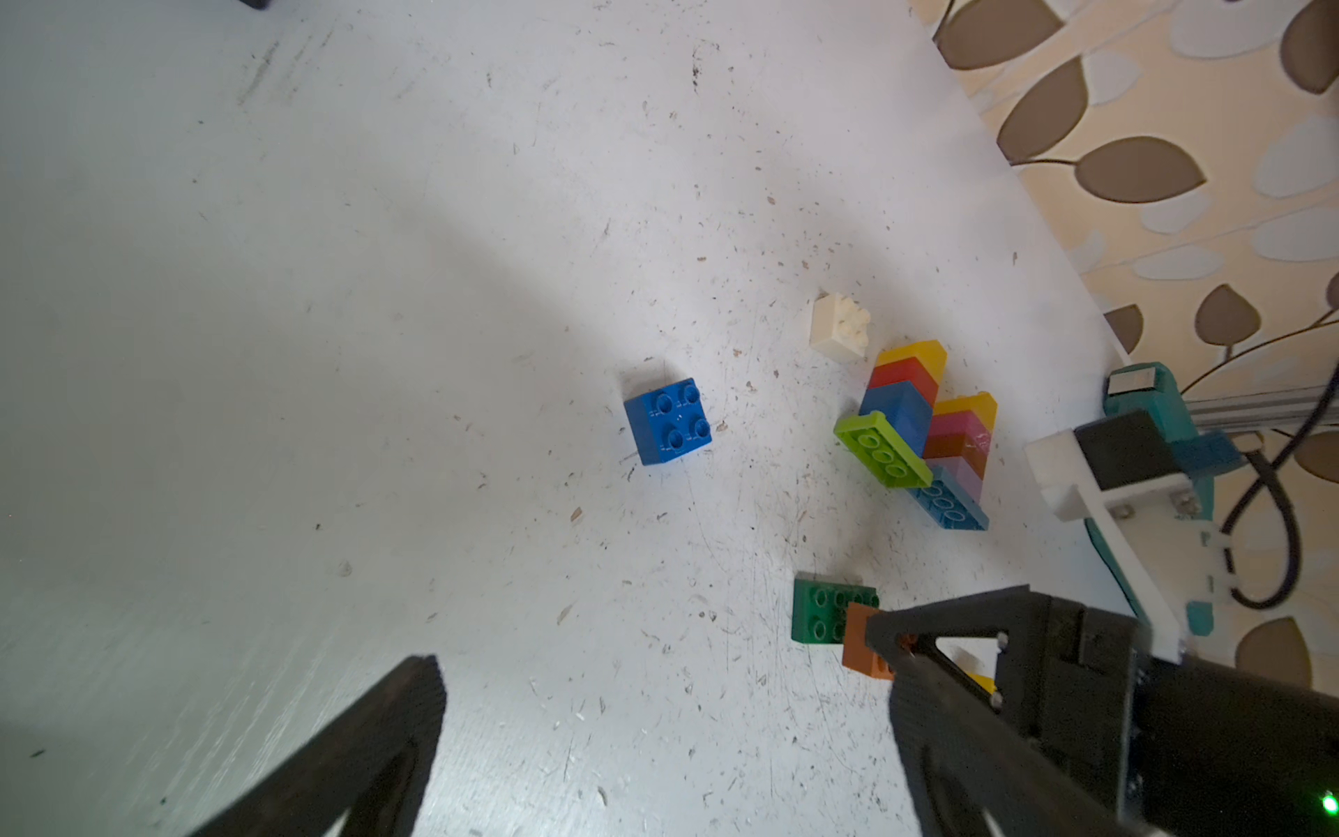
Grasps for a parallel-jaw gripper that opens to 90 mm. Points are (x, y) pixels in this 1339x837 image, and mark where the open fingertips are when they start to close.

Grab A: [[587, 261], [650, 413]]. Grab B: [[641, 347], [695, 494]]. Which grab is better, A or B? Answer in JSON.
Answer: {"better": "B", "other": "finger_hits_object"}

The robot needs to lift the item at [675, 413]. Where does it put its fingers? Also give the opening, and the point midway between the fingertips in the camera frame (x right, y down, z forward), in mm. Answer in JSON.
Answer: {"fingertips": [[639, 350], [690, 494]], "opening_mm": 72, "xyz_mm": [-1, 2, 232]}

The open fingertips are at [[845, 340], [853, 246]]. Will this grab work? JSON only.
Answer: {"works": false, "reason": "finger_hits_object"}

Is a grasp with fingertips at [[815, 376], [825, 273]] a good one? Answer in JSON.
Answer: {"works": true}

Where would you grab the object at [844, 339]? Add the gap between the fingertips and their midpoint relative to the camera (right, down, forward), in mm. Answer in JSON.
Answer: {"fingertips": [[803, 281], [862, 378]], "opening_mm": 76, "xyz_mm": [111, -54, 311]}

